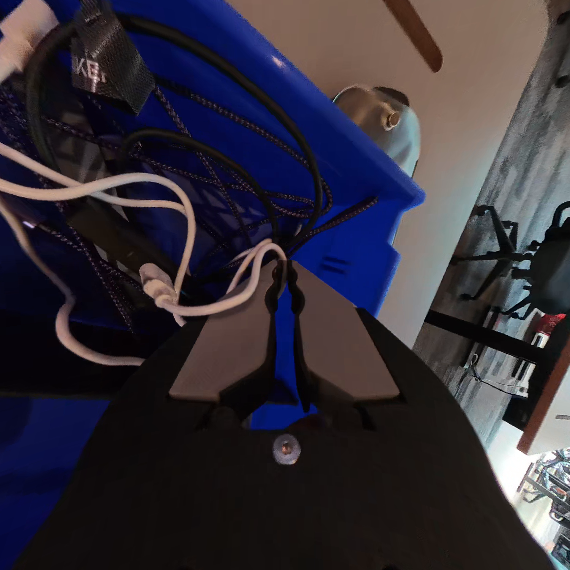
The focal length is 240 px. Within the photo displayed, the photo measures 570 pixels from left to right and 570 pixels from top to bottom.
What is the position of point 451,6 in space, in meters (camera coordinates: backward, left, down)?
(-0.232, -0.161, -0.270)

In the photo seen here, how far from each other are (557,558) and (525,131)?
619.2cm

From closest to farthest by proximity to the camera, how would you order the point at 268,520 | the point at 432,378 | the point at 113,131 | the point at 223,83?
the point at 268,520
the point at 432,378
the point at 223,83
the point at 113,131

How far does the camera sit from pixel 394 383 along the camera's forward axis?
0.221ft

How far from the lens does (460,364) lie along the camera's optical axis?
2.04m

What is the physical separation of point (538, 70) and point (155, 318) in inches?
103.62

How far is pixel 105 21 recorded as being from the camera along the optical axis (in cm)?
6.7

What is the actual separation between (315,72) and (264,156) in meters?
0.12

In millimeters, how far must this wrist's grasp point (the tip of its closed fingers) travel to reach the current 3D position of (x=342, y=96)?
152

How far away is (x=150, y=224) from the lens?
0.523ft

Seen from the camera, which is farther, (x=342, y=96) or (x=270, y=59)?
(x=342, y=96)

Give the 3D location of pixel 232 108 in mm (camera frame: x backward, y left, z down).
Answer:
(-104, 23, -77)

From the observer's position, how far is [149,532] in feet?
0.13

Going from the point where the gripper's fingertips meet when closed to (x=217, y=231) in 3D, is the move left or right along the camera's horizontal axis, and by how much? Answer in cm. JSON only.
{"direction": "left", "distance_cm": 5.1}

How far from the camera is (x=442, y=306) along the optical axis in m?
1.67

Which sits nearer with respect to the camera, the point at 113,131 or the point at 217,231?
the point at 113,131

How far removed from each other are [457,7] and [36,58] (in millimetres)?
360

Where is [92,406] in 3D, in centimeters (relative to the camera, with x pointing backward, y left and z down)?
(-17.1, 13.8, 8.7)

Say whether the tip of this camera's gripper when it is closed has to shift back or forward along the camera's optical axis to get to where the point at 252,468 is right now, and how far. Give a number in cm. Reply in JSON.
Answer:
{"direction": "back", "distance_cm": 10.6}

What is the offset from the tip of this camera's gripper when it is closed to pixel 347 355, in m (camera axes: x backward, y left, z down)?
(0.077, -0.020, 0.037)

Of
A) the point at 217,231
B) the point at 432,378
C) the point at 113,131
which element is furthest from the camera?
the point at 217,231

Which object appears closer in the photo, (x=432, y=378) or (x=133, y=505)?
(x=133, y=505)

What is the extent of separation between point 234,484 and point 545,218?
313.1cm

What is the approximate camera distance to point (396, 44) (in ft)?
0.71

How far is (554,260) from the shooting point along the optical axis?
1237 mm

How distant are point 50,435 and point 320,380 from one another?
0.21 meters

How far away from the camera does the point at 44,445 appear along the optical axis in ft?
0.54
